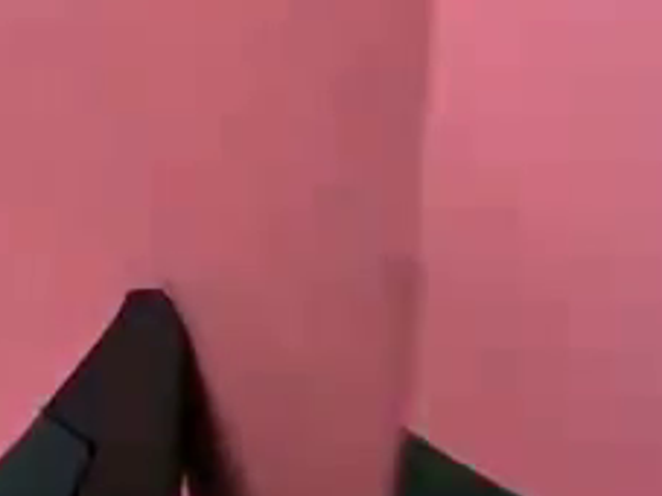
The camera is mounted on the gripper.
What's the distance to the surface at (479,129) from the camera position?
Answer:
31.8 cm
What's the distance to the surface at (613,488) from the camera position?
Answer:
27.1 cm
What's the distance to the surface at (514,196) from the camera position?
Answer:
30.6 cm
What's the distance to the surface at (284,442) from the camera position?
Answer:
7.3 cm
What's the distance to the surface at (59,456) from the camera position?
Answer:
6.4 cm
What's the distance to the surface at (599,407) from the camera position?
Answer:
27.9 cm
